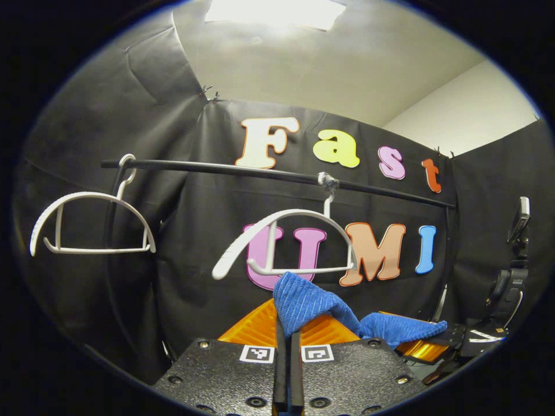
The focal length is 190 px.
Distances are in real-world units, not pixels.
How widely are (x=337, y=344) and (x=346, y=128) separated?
3.303 feet

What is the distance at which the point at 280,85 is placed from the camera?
1.478m

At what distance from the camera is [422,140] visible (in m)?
1.293

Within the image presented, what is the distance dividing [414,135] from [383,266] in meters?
1.692

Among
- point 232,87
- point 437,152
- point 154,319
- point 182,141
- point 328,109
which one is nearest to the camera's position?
point 154,319

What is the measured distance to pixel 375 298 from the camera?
0.623m

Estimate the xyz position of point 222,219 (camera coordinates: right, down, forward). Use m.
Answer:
(-0.207, 0.048, 0.676)

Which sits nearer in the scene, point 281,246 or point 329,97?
point 281,246

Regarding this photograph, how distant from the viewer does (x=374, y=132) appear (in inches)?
33.80

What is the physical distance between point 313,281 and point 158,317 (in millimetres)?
659

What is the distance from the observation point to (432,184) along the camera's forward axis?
80.7 cm

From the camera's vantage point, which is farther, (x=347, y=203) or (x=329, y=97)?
(x=329, y=97)

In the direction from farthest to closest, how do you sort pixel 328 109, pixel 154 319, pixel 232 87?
pixel 328 109 → pixel 232 87 → pixel 154 319

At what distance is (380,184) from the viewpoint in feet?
2.541

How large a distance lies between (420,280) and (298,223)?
0.716m

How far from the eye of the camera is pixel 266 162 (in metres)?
0.740

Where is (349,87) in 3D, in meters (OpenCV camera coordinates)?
(0.706, -1.405, 1.393)

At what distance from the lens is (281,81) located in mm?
1416

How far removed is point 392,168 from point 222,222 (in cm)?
86.1

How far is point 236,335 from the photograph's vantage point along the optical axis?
7.7 centimetres

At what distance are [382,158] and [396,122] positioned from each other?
1.545 metres

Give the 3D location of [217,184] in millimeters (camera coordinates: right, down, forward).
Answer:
(-241, -108, 702)

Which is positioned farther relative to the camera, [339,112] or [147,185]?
[339,112]
